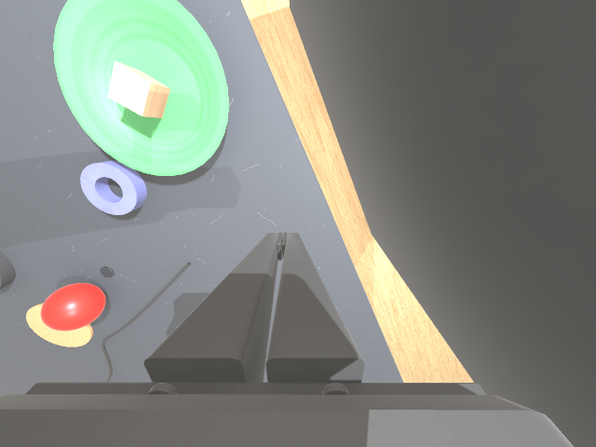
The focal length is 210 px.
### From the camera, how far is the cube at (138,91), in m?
0.197

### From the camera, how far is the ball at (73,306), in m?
0.287

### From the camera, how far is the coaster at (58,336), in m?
0.380

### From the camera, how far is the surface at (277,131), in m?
0.243

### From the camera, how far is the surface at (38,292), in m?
0.344

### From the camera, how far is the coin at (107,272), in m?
0.324

